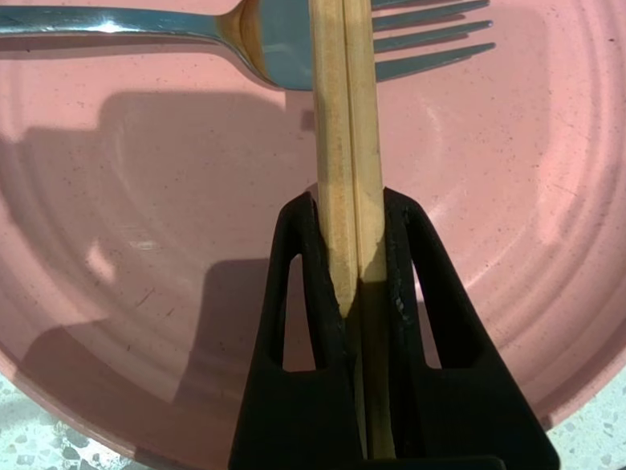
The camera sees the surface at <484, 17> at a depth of 152 millimetres.
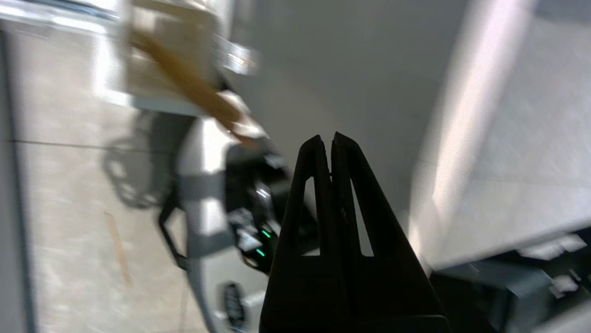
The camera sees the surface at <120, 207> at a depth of 910 millimetres.
